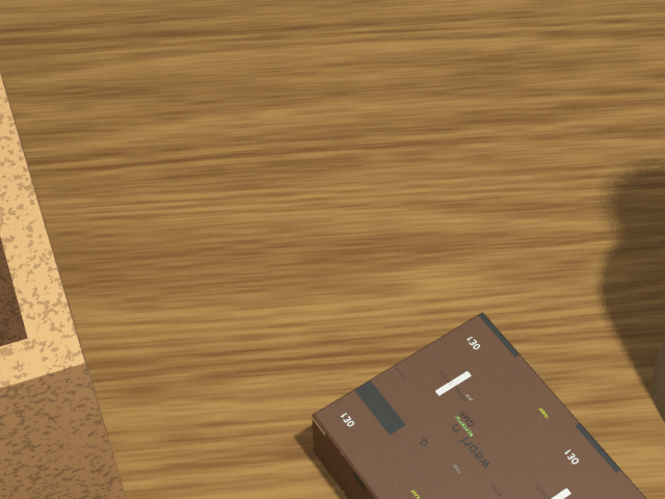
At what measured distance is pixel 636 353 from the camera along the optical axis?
517 mm

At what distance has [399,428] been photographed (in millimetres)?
467

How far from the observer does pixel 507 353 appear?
48.3 cm

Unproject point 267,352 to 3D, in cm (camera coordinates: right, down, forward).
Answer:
(-2.4, 3.8, 51.8)

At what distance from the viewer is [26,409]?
1.071 ft

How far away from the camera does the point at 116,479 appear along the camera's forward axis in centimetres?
36.9

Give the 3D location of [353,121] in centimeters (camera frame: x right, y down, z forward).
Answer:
(0.9, -5.4, 58.2)

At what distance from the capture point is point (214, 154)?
1.879 feet

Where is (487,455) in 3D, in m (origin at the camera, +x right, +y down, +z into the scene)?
(0.051, 0.068, 0.461)

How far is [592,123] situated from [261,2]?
0.157m

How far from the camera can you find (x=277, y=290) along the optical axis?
534 mm

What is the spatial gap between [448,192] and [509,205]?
0.98 inches

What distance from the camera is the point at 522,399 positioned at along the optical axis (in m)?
0.473

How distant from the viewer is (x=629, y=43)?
60.6 centimetres
